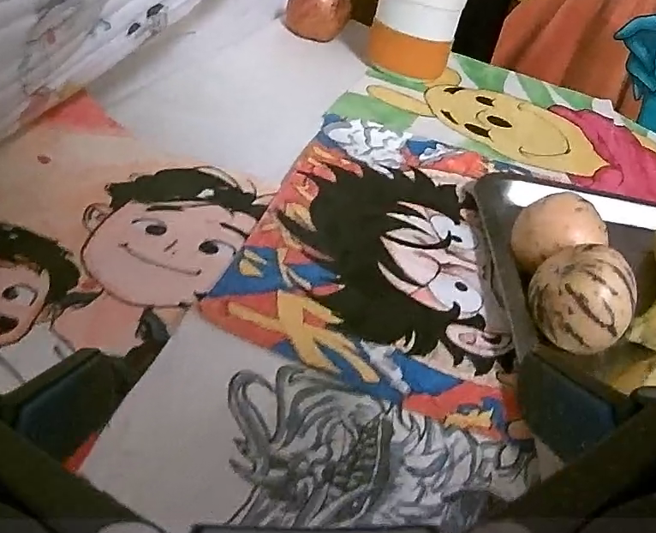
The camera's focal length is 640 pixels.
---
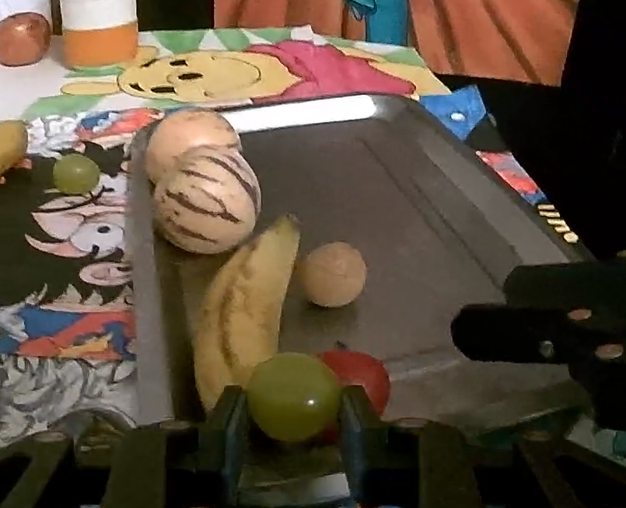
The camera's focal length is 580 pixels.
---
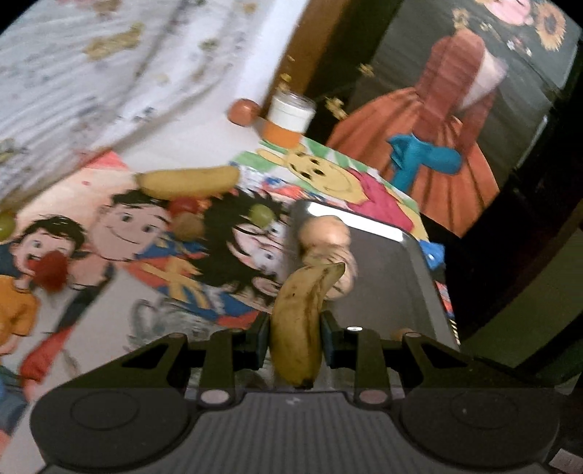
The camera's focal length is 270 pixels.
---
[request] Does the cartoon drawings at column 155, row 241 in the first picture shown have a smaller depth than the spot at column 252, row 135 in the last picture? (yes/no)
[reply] Yes
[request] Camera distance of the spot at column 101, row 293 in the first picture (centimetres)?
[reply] 25cm
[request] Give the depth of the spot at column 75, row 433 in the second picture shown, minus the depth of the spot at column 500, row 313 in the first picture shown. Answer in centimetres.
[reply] -13cm
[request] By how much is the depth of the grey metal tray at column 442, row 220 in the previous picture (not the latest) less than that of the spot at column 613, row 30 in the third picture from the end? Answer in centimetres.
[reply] 47cm
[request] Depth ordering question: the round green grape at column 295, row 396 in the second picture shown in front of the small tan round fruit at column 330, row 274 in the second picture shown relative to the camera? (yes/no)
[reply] Yes
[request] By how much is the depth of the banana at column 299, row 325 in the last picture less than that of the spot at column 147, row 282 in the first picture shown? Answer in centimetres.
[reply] 14cm
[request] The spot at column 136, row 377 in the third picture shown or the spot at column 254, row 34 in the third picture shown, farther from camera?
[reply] The spot at column 254, row 34 in the third picture shown
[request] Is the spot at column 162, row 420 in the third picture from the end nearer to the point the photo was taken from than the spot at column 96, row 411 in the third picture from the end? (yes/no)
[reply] No
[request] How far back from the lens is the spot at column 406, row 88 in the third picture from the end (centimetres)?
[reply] 55cm
